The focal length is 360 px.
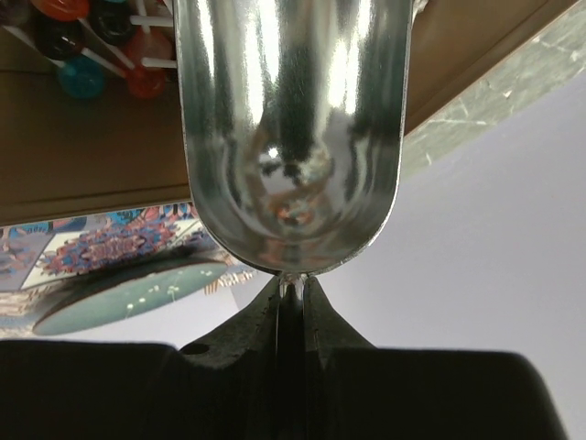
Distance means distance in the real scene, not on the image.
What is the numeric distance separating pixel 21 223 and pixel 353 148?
11.8 cm

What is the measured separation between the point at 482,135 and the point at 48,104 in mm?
471

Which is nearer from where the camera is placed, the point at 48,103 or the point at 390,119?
the point at 390,119

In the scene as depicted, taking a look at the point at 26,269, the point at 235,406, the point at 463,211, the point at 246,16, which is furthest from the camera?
the point at 463,211

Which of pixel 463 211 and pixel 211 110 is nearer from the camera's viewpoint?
pixel 211 110

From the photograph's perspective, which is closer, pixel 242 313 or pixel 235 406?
pixel 235 406

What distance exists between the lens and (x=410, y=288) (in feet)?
1.807

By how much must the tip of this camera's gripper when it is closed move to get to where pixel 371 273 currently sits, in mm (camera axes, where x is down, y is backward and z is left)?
(73, -447, -123)

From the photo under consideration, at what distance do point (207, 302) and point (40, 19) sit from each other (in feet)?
2.115

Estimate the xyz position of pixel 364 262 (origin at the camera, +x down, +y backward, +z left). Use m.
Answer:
(0.074, -0.604, -0.108)

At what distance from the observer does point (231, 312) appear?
0.086 metres

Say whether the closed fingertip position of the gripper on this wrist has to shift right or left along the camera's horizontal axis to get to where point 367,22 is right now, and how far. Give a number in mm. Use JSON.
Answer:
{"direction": "right", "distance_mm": 22}

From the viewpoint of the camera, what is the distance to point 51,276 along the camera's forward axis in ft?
1.019

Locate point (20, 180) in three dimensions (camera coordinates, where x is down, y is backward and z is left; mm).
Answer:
(-14, -130, 102)

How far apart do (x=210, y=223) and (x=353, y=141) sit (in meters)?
0.047

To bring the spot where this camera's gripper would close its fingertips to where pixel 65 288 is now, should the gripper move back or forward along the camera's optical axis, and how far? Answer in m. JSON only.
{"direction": "forward", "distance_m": 0.200}

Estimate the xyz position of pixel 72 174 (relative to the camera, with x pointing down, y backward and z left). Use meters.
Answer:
(-0.017, -0.140, 0.089)

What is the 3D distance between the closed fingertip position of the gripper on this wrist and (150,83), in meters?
0.100

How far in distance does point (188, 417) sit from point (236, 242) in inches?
2.60

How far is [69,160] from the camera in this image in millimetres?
142

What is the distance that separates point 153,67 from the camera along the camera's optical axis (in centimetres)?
15.2

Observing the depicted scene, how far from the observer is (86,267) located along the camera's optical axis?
12.77 inches

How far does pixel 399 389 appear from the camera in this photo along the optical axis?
1.19 inches

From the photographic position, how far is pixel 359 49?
92mm

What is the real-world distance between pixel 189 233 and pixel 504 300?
0.399 meters

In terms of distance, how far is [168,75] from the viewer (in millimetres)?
159

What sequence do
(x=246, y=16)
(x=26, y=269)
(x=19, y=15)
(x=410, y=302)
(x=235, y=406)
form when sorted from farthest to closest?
(x=410, y=302) > (x=26, y=269) > (x=19, y=15) > (x=246, y=16) > (x=235, y=406)
